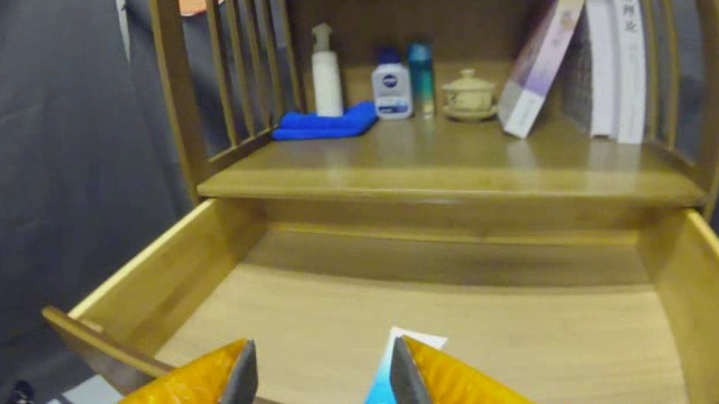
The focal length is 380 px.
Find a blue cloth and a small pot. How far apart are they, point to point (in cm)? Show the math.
Blue cloth: pixel (304, 127), depth: about 54.6 cm
Small pot: pixel (469, 92), depth: about 50.2 cm
Gap in the image plane: about 24.8 cm
Depth gap = 54.6 - 50.2 = 4.4 cm
Distance = sqrt(gap in the image plane^2 + depth gap^2) = sqrt(24.8^2 + 4.4^2) = 25.2 cm
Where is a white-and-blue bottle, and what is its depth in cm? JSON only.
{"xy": [392, 77], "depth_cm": 56.4}
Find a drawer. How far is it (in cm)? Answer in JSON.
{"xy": [593, 304], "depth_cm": 28.1}
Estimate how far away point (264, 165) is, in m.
0.442
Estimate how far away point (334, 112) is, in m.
0.610
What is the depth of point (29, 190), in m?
0.829
